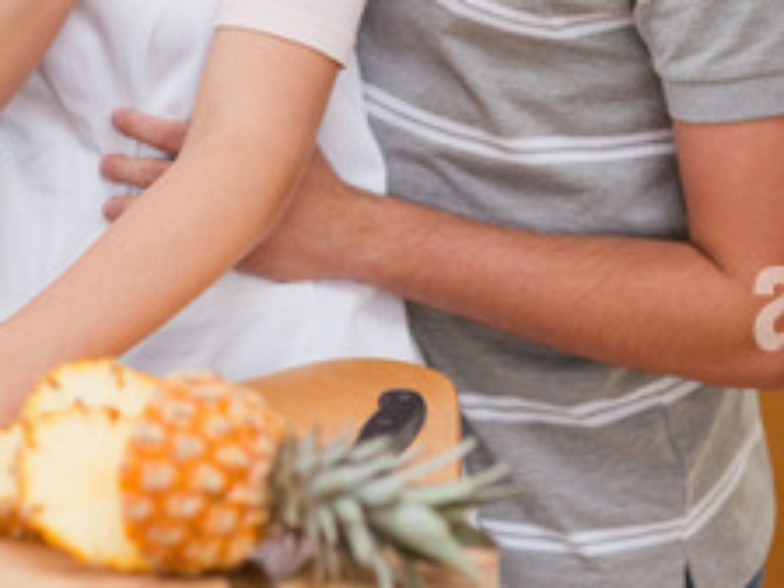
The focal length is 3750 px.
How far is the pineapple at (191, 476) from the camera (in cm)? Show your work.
Endpoints: (198, 376), (198, 576)
True size ≈ 8.2 cm
Apparent size = 576 − 376 = 200 px
Distance from the camera = focal length × true size ÷ apparent size = 3750 × 8.2 ÷ 200 = 153.7 cm
